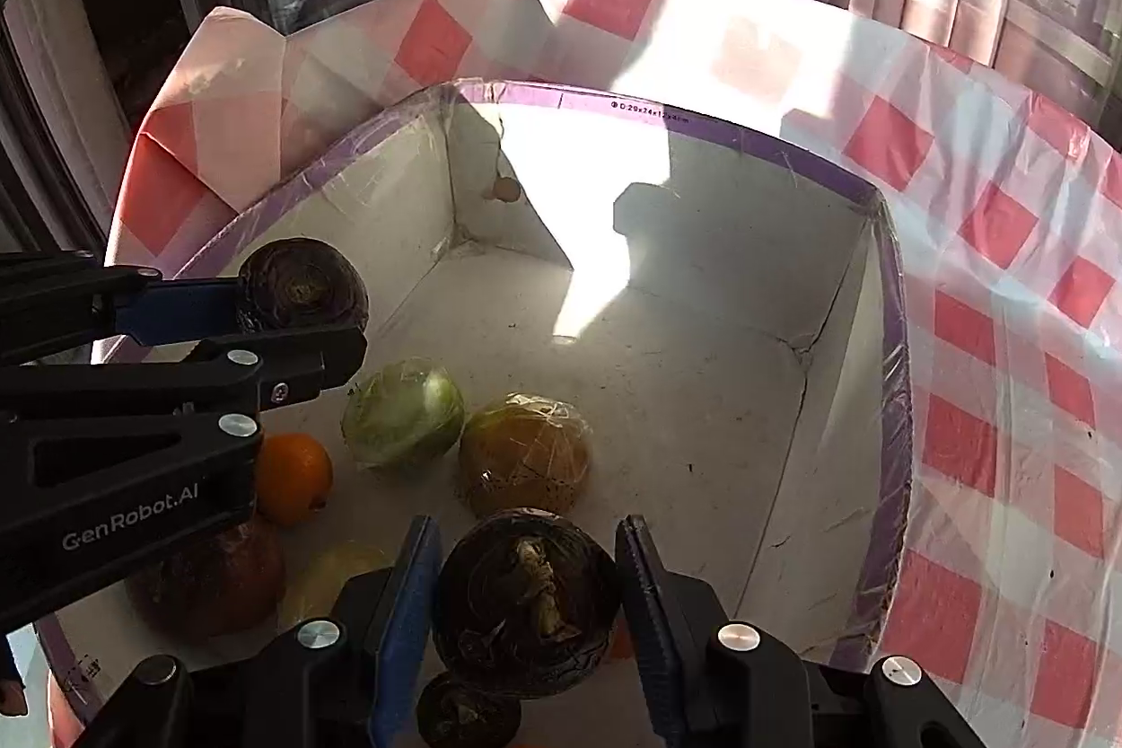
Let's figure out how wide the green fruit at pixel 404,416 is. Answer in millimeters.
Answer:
59 millimeters.
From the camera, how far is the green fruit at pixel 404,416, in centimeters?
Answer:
24.6 centimeters.
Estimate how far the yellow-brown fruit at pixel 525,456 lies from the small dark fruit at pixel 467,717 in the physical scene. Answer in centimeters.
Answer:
10.9 centimeters.
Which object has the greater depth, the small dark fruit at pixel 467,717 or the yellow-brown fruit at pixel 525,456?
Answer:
The yellow-brown fruit.
